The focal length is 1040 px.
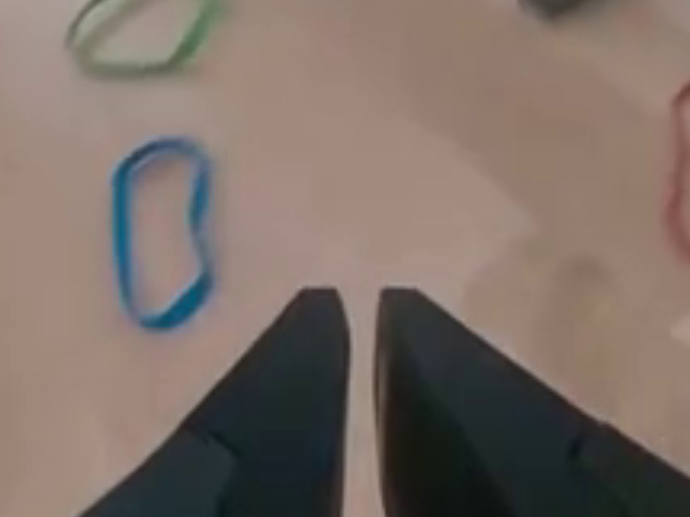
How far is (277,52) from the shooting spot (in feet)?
1.23

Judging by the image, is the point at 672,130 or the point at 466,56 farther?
the point at 466,56

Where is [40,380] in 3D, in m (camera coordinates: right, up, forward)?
(-0.099, -0.039, 0.333)

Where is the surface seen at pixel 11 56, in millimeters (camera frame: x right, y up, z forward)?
(-137, 83, 414)

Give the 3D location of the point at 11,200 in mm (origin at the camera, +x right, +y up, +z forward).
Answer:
(-123, 21, 375)

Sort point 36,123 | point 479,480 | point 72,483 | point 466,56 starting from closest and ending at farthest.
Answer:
point 479,480, point 72,483, point 466,56, point 36,123

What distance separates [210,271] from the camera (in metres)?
0.34

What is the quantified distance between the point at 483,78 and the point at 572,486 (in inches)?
11.37

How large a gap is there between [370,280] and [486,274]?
3.5 centimetres

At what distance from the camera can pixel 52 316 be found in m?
0.34

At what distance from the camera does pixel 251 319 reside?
32.4 cm

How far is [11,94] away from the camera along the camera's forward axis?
0.40 meters

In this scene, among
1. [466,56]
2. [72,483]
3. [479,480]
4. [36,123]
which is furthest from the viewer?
[36,123]

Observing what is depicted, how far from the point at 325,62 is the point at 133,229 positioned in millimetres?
90

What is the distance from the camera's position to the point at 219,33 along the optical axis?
1.275ft

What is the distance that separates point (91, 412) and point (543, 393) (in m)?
0.26

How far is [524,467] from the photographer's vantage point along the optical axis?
0.07 metres

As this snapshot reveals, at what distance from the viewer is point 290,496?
0.218ft

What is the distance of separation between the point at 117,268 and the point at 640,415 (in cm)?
17.1

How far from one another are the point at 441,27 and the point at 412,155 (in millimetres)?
53

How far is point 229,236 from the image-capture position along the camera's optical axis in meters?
0.34

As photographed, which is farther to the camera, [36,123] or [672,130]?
[36,123]

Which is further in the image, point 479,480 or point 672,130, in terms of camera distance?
point 672,130
